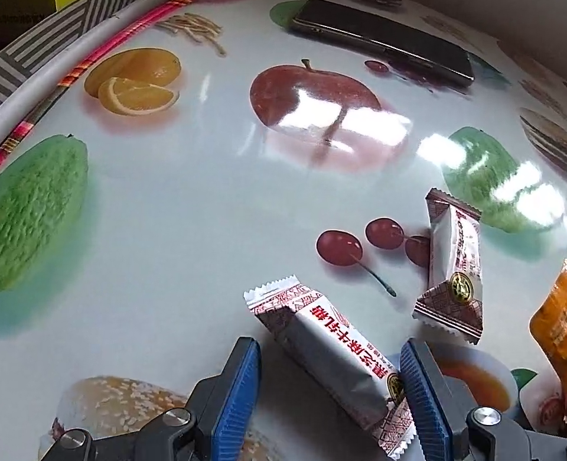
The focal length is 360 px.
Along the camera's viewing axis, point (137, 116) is 18.7 cm out.
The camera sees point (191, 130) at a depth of 18.6 cm.
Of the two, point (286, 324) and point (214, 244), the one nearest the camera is point (286, 324).
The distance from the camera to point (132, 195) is 15.8 cm.
